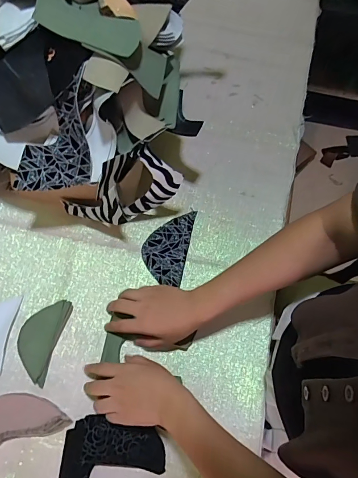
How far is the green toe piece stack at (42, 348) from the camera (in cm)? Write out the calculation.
Edge pixels: (65, 300), (33, 383)
Actual span ≈ 12.9 cm
Span in pixels = √((65 − 33)² + (383 − 300)²) = 89 px
Focal length ≈ 350 px
Depth = focal length × actual span / span in pixels = 350 × 12.9 / 89 = 50.7 cm
